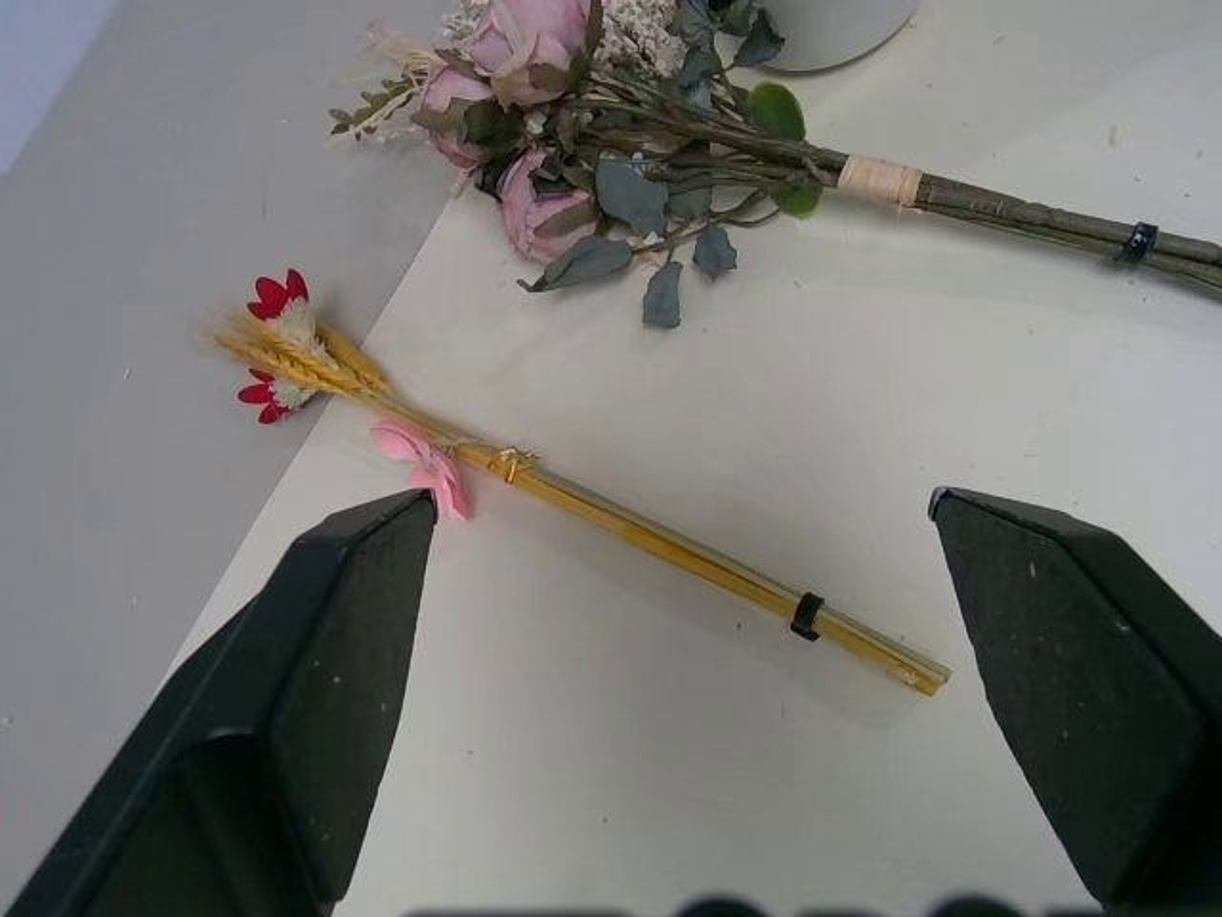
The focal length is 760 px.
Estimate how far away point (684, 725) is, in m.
0.226
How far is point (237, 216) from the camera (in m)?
0.386
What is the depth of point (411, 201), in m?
0.342
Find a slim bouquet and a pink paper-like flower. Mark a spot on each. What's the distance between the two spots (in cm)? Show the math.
Slim bouquet: at (600, 115), depth ≈ 25.0 cm
Pink paper-like flower: at (520, 37), depth ≈ 23.1 cm
Gap across the image ≈ 2.9 cm
Depth gap = 25.0 − 23.1 = 1.9 cm
Straight-line distance = √(gap across the image² + depth gap²) = √(2.9² + 1.9²) = 3.5 cm
